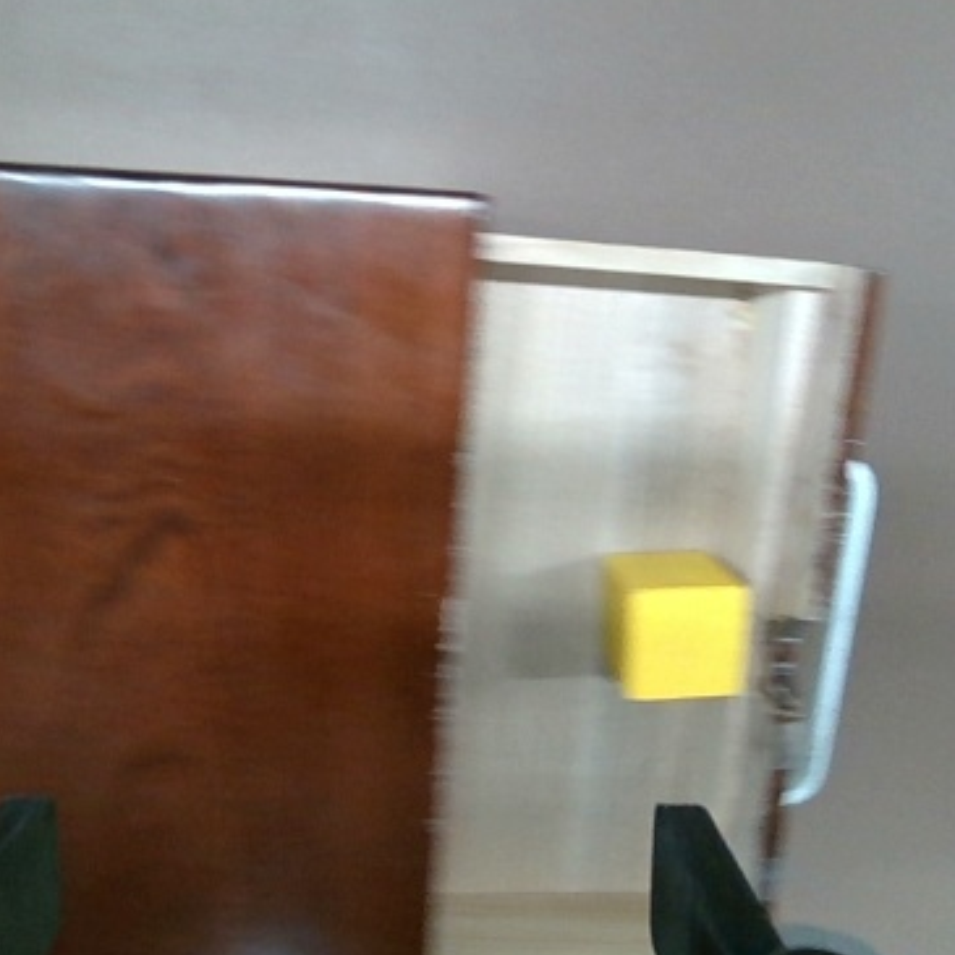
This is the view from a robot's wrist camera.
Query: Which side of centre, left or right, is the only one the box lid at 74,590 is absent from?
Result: right
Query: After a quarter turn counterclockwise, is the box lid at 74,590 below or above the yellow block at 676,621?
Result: below
